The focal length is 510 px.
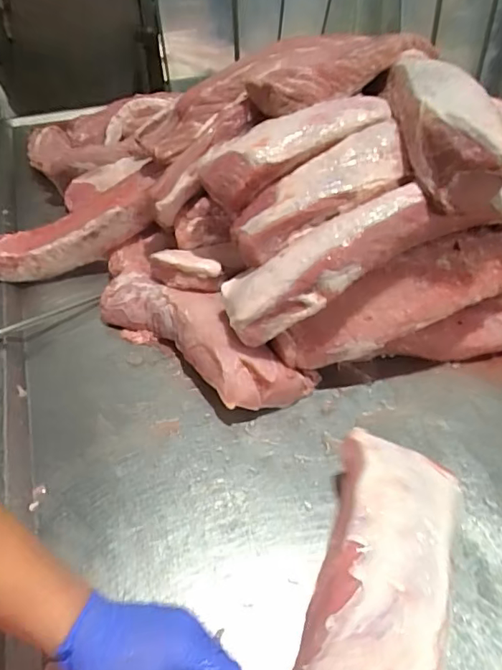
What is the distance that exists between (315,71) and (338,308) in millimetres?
420

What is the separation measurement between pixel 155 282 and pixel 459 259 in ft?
1.558

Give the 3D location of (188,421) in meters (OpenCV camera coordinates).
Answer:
(-0.085, 0.117, 0.685)

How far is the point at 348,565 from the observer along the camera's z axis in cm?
46.5

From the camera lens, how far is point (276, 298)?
25.71 inches

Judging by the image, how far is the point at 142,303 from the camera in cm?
82.7

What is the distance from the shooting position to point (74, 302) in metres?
0.905

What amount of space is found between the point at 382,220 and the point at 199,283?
0.308 meters

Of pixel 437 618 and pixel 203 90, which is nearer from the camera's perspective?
pixel 437 618

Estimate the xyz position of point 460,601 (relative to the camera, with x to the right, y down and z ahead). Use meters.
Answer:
(0.204, 0.259, 0.493)

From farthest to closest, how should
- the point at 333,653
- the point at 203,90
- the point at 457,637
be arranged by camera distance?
1. the point at 203,90
2. the point at 457,637
3. the point at 333,653

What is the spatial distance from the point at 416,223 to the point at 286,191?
185mm

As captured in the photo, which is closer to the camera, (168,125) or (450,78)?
(450,78)

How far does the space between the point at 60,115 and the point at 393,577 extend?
1.804m

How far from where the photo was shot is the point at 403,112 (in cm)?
73.4

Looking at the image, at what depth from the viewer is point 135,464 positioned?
0.636 meters

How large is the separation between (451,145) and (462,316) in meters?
0.256

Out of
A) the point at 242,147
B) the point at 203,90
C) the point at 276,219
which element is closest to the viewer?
the point at 276,219

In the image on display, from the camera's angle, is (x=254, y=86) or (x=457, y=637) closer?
(x=457, y=637)

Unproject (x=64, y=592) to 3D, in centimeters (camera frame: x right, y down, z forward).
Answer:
(-13.6, 18.7, 36.9)

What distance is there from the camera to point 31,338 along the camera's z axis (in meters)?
0.828

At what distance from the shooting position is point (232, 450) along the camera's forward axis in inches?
25.54

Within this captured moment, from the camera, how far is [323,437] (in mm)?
666
